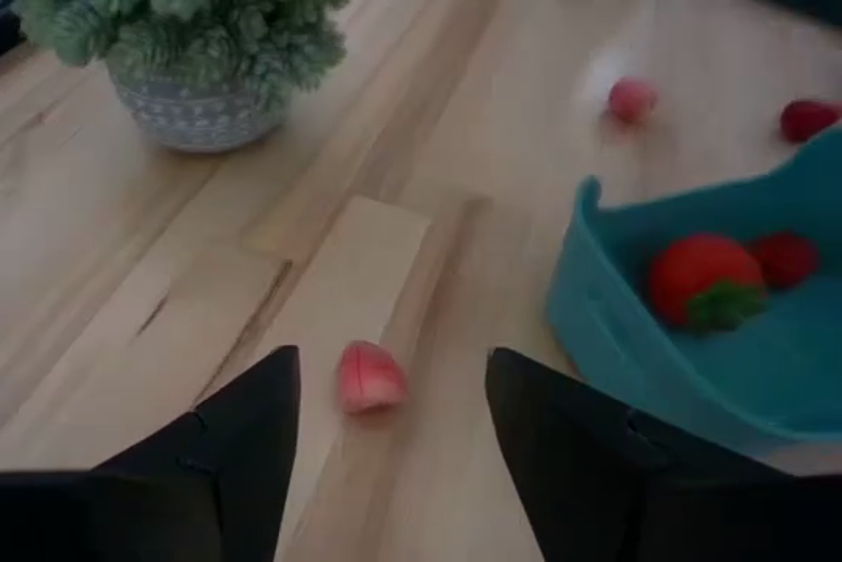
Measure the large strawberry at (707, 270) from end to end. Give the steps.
Actual size: about 3.8 cm
Opposite edges: (707, 234), (707, 330)
Apparent size = 330 - 234 = 96 px
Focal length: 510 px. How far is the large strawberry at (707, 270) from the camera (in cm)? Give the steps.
Depth = focal length * actual size / apparent size = 510 * 3.8 / 96 = 20.2 cm
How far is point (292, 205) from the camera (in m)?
0.244
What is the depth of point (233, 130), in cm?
24.0
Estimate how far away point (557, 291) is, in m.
0.197
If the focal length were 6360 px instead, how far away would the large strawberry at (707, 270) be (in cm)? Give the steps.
Depth = focal length * actual size / apparent size = 6360 * 3.8 / 96 = 251.8 cm
